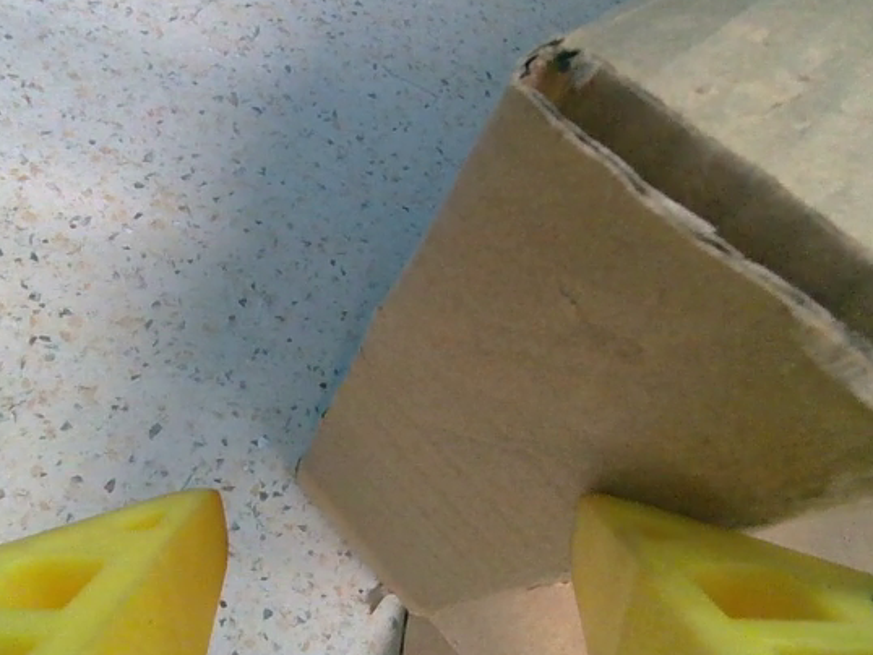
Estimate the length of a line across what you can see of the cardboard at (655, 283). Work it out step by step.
Physical size ≈ 5.8 cm
Opposite edges: (524, 62), (793, 517)
Apparent size = √((793 - 524)² + (517 - 62)²) = 529 px
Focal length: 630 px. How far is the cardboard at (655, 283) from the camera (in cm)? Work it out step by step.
Depth = focal length × physical size / apparent size = 630 × 5.8 / 529 = 6.9 cm
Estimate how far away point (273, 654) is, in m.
0.17
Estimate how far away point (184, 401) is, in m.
0.19
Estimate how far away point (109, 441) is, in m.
0.18
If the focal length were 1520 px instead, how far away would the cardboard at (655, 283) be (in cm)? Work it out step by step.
Depth = focal length × physical size / apparent size = 1520 × 5.8 / 529 = 16.7 cm
